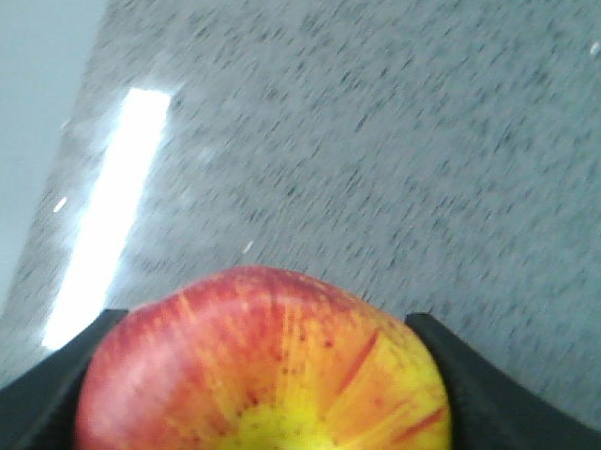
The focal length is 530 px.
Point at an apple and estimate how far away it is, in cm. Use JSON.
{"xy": [263, 379], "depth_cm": 7.9}
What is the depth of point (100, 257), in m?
0.256
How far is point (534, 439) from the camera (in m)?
0.069
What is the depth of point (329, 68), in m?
0.262
